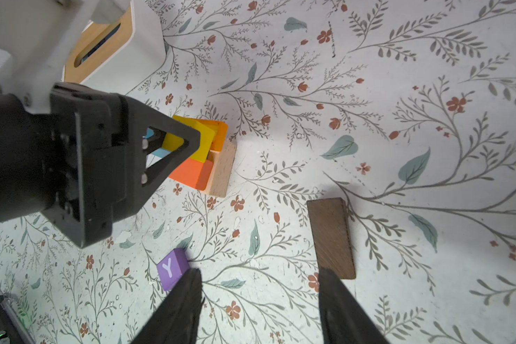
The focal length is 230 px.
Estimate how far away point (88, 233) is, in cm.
11.0
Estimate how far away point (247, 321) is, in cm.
22.0
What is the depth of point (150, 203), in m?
0.32
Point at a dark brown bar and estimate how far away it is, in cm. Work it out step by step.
Location: (330, 237)
Opposite edges: (314, 242), (350, 237)
Size in pixels = sqrt((350 - 314)**2 + (242 - 237)**2) = 36 px
Physical size ~ 3.0 cm
Depth = focal length * physical size / size in pixels = 230 * 3.0 / 36 = 19.2 cm
